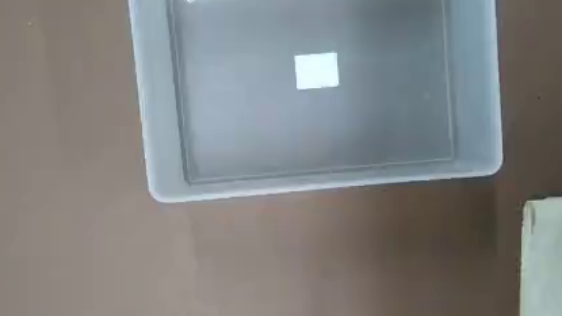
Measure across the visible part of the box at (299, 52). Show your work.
Actual size ≈ 32.3 cm
Edge pixels: (136, 66), (496, 36)
Apparent size = sqrt((496 - 136)^2 + (66 - 36)^2) = 361 px
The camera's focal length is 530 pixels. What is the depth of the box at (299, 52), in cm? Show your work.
Distance = focal length * actual size / apparent size = 530 * 32.3 / 361 = 47.4 cm
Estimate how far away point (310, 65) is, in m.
0.57
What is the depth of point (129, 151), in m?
0.57
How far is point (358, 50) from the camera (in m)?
0.57
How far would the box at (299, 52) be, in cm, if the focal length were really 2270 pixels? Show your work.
Distance = focal length * actual size / apparent size = 2270 * 32.3 / 361 = 203.1 cm
